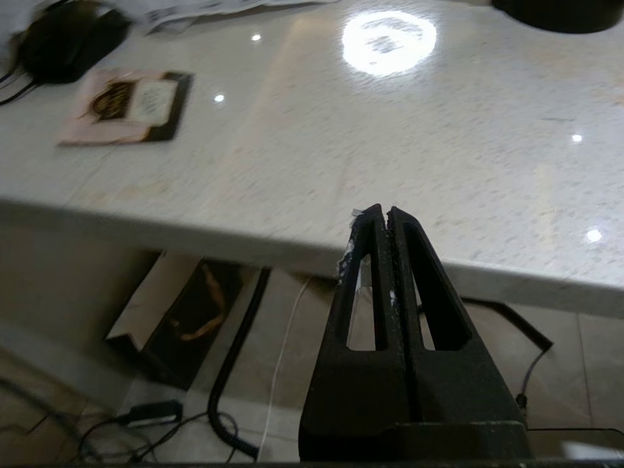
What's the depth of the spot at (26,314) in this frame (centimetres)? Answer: 78.3 centimetres
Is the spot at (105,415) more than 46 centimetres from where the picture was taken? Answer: yes
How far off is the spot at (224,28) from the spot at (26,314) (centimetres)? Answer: 64.4 centimetres
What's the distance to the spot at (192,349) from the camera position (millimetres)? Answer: 1064 millimetres
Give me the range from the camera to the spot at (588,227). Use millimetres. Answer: 258 millimetres
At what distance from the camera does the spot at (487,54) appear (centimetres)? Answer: 38.3 centimetres
